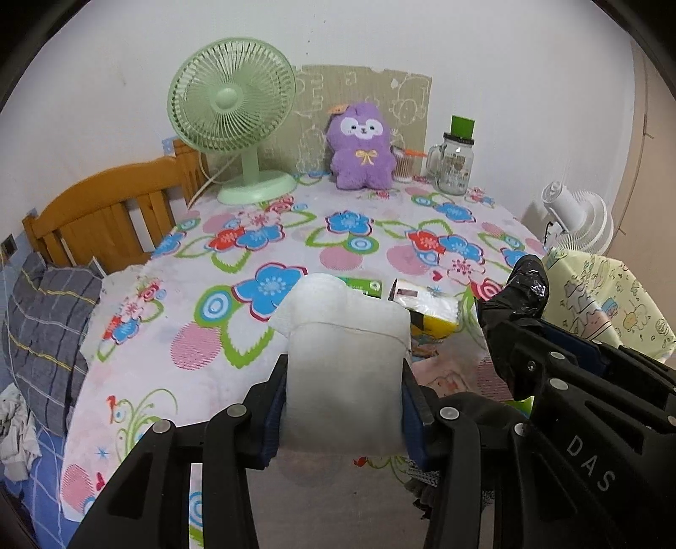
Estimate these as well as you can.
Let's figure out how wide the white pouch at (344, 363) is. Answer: Maybe 48 mm.
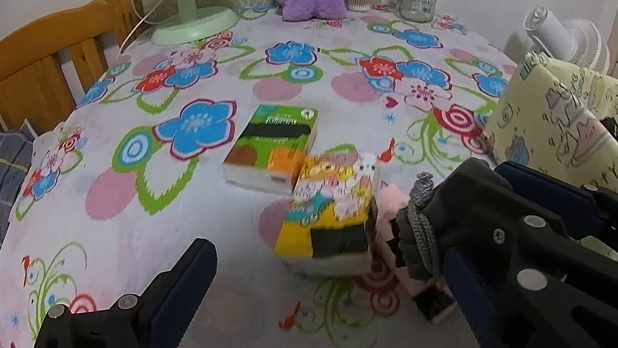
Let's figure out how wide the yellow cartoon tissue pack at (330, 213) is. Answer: Maybe 49 mm.
